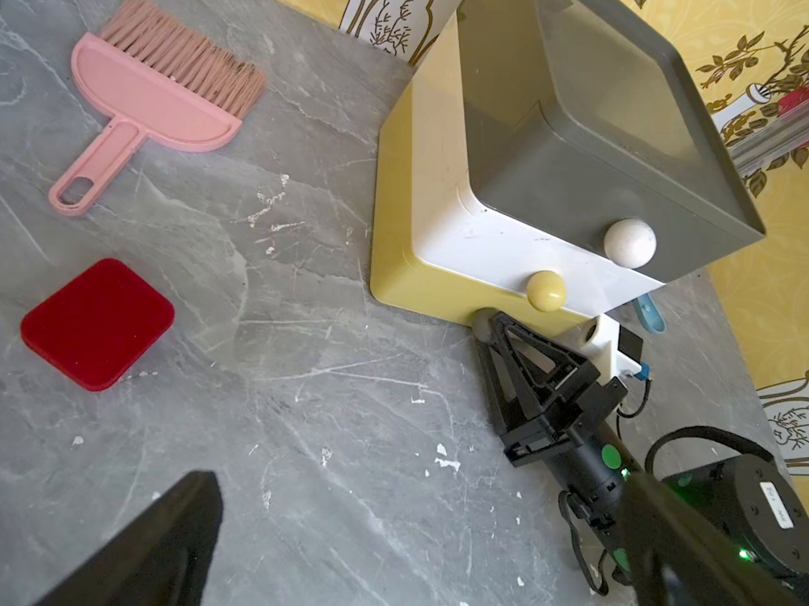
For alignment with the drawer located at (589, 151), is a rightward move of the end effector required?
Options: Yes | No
Yes
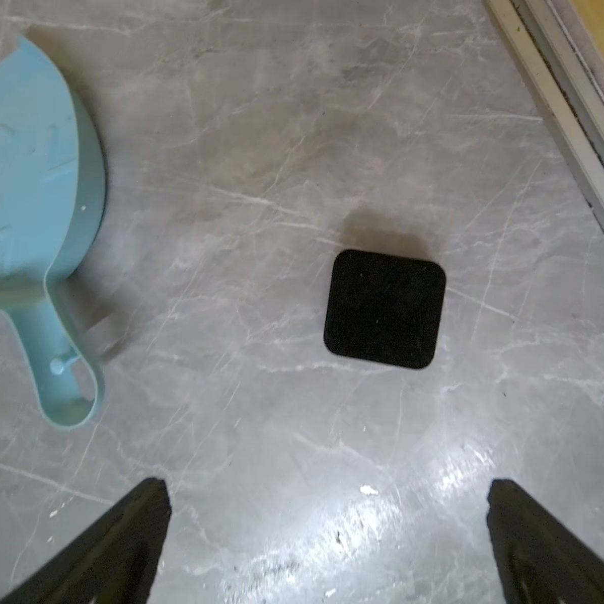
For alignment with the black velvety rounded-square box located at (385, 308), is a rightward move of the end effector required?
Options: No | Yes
Yes
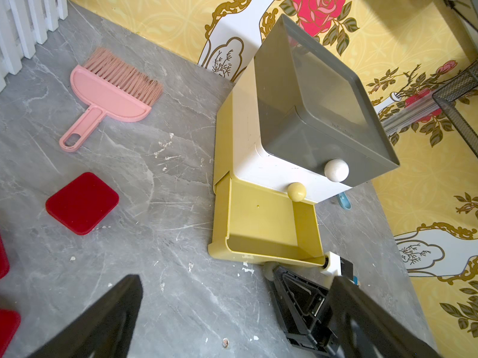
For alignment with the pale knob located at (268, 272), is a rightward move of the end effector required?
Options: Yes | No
Yes
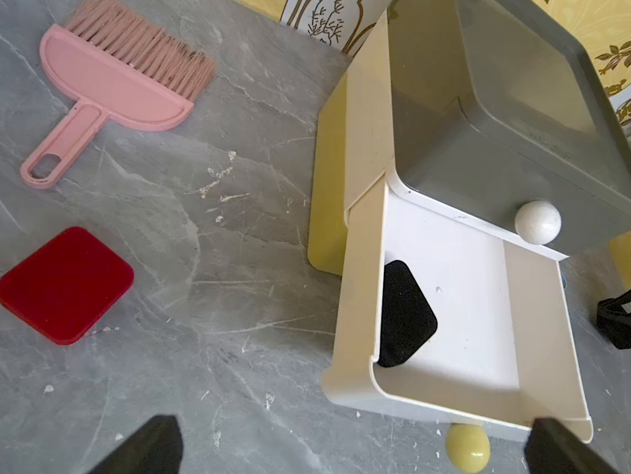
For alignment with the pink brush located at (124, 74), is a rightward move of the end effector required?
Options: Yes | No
No
